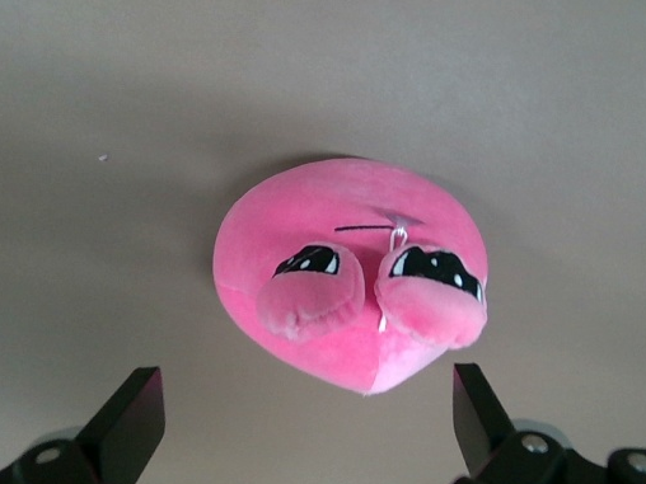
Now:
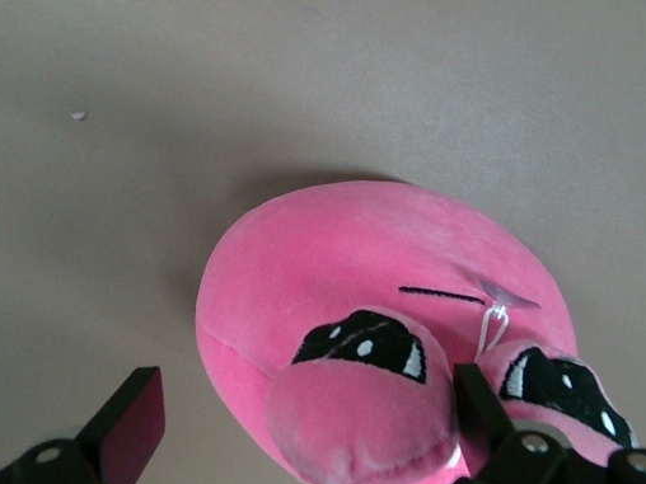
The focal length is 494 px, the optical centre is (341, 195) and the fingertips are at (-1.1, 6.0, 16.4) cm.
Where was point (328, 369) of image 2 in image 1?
[282, 277]
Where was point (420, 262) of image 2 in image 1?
[347, 210]
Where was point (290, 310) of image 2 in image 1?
[268, 257]
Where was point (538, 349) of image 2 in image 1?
[417, 248]
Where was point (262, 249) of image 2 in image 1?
[246, 223]
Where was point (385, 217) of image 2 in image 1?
[323, 185]
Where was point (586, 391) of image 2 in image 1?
[446, 265]
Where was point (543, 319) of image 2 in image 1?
[440, 231]
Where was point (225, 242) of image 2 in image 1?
[224, 225]
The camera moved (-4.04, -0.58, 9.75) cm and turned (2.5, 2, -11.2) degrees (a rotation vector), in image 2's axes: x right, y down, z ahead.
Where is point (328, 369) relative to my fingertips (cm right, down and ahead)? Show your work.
Match in image 1: (282, 277)
Lens distortion: small
Corrected for the turn = (282, 277) rotated by (-2.5, -2, 11.2) degrees = (247, 285)
Disparity in y = 285 − 369 = -84 px
Pixels from centre = 285 − 195 = 90 px
Depth = (focal length × move down − pixels from centre × move ahead) / disparity = (494 × (-0.58) − 90 × 9.75) / (-84) = (-286.52 − 877.5) / (-84) = -1164.02 / (-84) = 13.9 cm
Right of the camera = (x − centre x) × depth / focal length = (328 − 341) × 13.9 / 494 = -0.4 cm
Down from the camera = (y − centre y) × depth / focal length = (369 − 195) × 13.9 / 494 = 4.9 cm
Offset = (right, down, depth) − fingertips = (-0.4, 4.9, 13.9) − (-1.1, 6.0, 16.4) = (0.7, -1.1, -2.5) cm
Between the fingers? maybe
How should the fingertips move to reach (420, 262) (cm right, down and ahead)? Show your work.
Match in image 1: (347, 210)
Lens distortion: small
Corrected for the turn = (347, 210) rotated by (-2.5, -2, 11.2) degrees = (325, 231)
Disparity in x = 325 − 420 = -95 px
Pixels from centre = 325 − 341 = -16 px
Depth = (focal length × move right − pixels from centre × move ahead) / disparity = (494 × (-4.04) − (-16) × 9.75) / (-95) = (-1995.76 − (-156)) / (-95) = -1839.76 / (-95) = 19.4 cm
Right of the camera = (x − centre x) × depth / focal length = (420 − 341) × 19.4 / 494 = 3.1 cm
Down from the camera = (y − centre y) × depth / focal length = (262 − 195) × 19.4 / 494 = 2.6 cm
Offset = (right, down, depth) − fingertips = (3.1, 2.6, 19.4) − (-1.1, 6.0, 16.4) = (4.2, -3.4, 3.0) cm
Between the fingers? no
